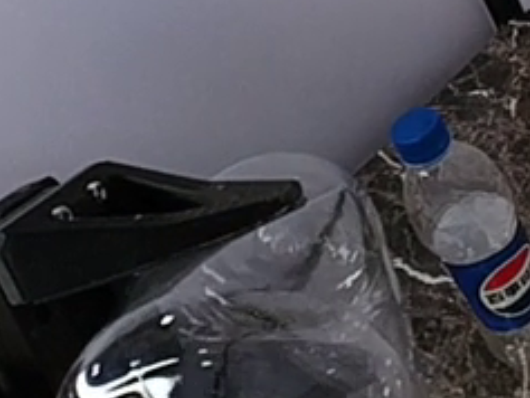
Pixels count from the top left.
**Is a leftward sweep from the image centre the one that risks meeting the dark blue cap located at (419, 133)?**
no

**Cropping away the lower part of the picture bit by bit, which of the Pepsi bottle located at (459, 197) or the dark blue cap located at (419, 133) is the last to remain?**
the dark blue cap

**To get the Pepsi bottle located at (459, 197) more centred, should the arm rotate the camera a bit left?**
no

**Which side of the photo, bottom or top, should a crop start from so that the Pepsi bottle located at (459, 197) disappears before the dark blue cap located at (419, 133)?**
bottom

